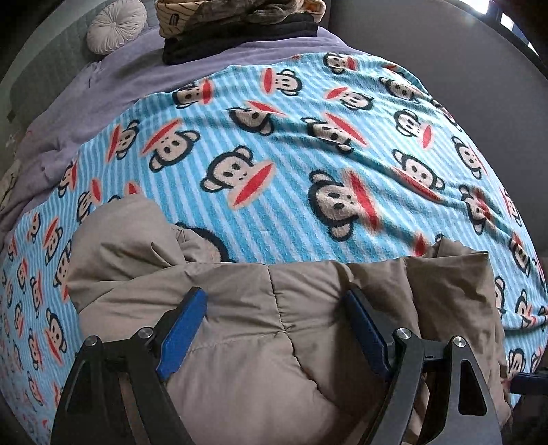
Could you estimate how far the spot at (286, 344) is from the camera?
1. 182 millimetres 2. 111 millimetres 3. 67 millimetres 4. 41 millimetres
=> 2
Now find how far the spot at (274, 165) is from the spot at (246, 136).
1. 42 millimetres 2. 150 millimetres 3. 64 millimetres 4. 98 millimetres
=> 3
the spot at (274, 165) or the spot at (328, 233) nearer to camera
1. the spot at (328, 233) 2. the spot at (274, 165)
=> 1
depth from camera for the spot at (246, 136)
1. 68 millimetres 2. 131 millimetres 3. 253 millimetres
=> 3
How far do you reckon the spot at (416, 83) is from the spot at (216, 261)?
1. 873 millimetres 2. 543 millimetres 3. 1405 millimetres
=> 2
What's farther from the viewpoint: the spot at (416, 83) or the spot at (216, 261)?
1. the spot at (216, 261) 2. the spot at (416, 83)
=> 2
